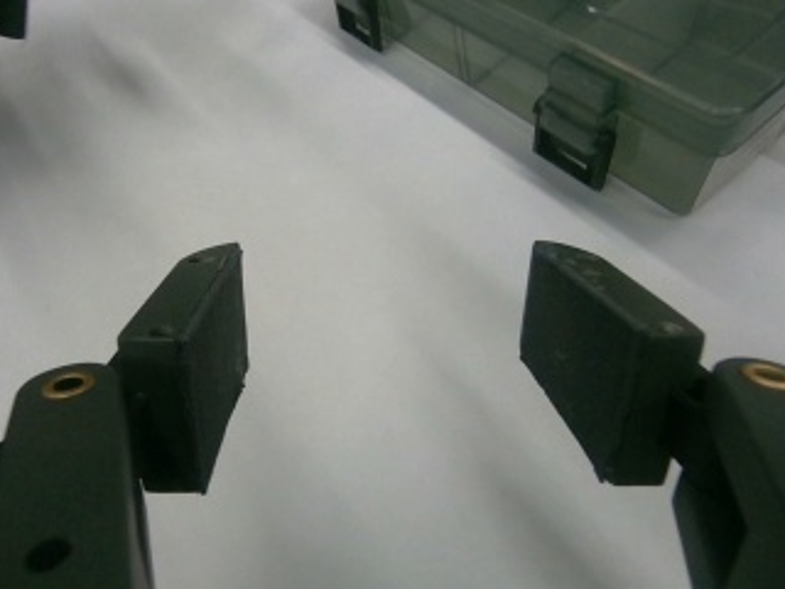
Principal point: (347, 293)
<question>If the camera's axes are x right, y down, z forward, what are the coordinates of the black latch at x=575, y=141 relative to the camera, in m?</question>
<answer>0.070, -0.047, 0.165</answer>
